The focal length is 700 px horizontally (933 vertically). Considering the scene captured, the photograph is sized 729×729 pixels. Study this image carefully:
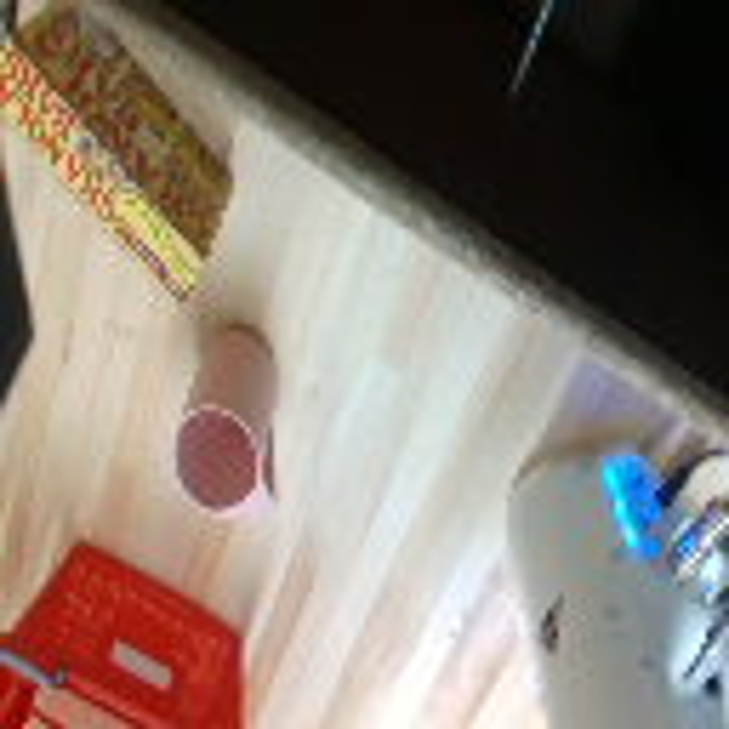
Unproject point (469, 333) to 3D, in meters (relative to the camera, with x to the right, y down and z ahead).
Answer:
(0.096, -0.020, 0.647)

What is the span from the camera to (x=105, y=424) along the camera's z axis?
72.5 cm

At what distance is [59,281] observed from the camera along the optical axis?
0.67 meters

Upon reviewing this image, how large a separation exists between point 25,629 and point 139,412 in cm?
19.1

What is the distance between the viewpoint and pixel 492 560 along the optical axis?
0.75 m

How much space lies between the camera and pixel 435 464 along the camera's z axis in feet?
2.32

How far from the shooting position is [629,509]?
64.6cm

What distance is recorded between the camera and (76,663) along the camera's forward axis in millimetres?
703

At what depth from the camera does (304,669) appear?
2.743 ft

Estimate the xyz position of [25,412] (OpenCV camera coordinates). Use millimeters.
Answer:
(-349, 39, 728)

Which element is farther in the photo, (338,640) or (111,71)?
(338,640)

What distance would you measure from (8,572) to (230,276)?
407mm

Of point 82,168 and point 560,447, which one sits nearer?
point 82,168

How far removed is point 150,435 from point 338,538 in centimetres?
21.2

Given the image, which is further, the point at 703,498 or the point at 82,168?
the point at 703,498

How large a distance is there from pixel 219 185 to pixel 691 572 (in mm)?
505

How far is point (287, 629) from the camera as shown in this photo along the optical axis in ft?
2.67

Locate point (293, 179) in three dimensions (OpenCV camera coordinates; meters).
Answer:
(-0.062, -0.119, 0.608)

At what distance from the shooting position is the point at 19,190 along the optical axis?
639mm

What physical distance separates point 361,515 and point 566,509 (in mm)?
210

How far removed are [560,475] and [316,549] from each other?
0.27 m
